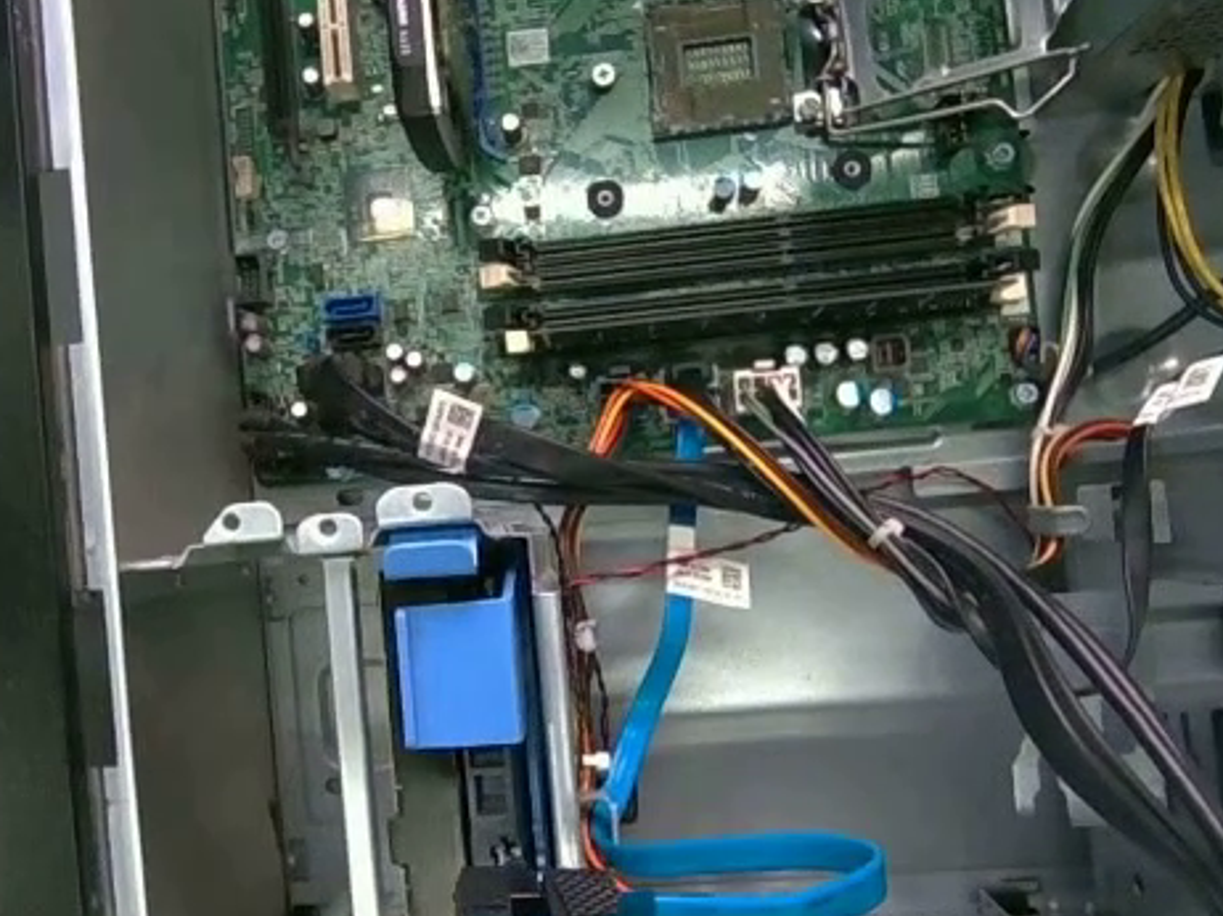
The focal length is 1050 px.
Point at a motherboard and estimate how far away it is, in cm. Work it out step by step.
Pixel: (559, 144)
Edge pixels: (228, 153), (1028, 153)
Size in pixels = 1028 - 228 = 800 px
Real size ≈ 24.9 cm
Distance from the camera = focal length × real size / size in pixels = 1050 × 24.9 / 800 = 32.7 cm
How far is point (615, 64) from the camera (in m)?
0.328
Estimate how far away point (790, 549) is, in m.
0.339
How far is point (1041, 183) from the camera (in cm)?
32.2
